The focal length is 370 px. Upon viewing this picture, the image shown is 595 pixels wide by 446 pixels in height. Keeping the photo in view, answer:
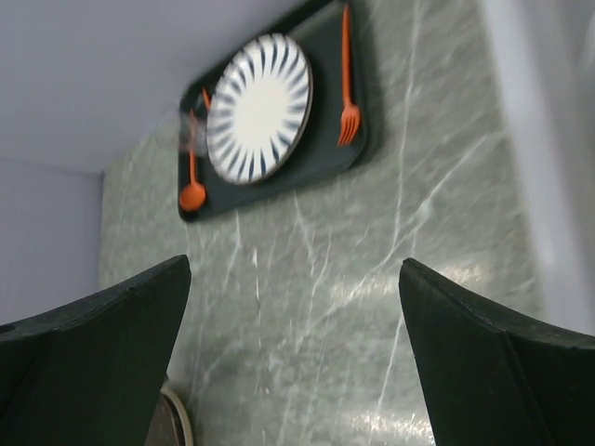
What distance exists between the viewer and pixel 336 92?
0.425 m

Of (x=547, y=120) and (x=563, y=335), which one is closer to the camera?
(x=563, y=335)

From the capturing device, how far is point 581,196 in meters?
0.264

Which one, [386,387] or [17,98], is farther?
[17,98]

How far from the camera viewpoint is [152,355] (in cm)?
11.4

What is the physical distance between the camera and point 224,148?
534 mm

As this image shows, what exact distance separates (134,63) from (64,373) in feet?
1.918

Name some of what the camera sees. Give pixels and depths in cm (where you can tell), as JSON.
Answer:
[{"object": "tray", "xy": [325, 157], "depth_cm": 42.1}, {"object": "blurred white wall", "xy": [543, 139], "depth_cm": 28.5}, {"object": "orange fork", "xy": [348, 116], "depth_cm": 39.9}, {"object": "orange spoon", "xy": [192, 190], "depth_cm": 57.0}, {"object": "blurred glass", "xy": [192, 135]}]

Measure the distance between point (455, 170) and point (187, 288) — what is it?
0.869ft

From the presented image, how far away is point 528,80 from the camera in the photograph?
297 mm

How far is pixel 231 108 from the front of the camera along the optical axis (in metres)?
0.539

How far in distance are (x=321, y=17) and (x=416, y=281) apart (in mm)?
431

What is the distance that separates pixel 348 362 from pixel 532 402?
0.329 metres

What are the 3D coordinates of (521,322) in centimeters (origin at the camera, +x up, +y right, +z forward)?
(-2.3, 4.9, 8.2)

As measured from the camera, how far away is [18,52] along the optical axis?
0.497 metres

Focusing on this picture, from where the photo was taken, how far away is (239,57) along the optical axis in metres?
0.528

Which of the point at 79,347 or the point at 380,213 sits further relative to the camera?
the point at 380,213

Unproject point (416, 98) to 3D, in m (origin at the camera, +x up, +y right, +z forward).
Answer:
(0.122, 0.111, 0.360)
